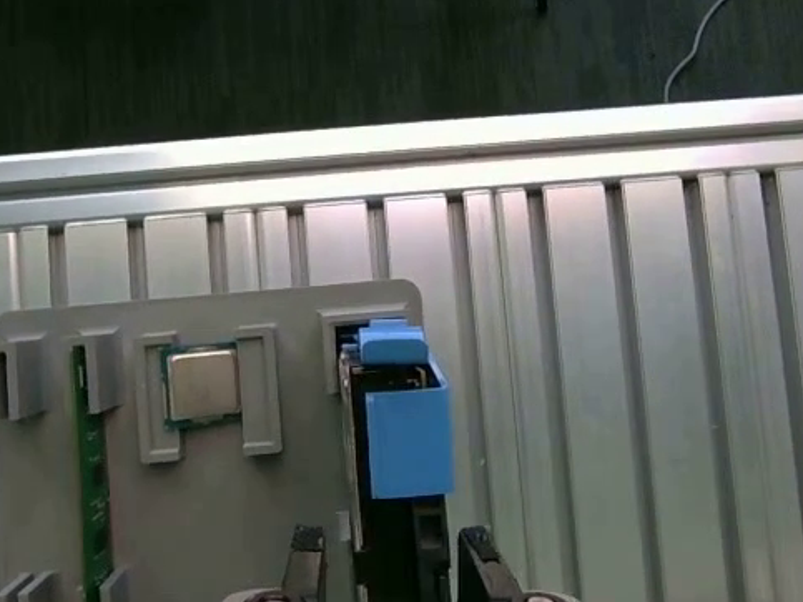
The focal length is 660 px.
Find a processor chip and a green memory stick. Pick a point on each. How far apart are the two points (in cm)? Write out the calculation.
Processor chip: at (201, 384), depth ≈ 29.8 cm
Green memory stick: at (87, 461), depth ≈ 28.4 cm
Offset across the image ≈ 5.6 cm
Depth offset = 29.8 − 28.4 = 1.4 cm
Total distance = √(offset across the image² + depth offset²) = √(5.6² + 1.4²) = 5.8 cm
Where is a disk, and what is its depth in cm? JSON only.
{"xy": [403, 434], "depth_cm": 16.0}
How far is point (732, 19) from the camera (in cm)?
118.2
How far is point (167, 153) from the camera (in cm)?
32.1
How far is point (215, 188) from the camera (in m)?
0.321
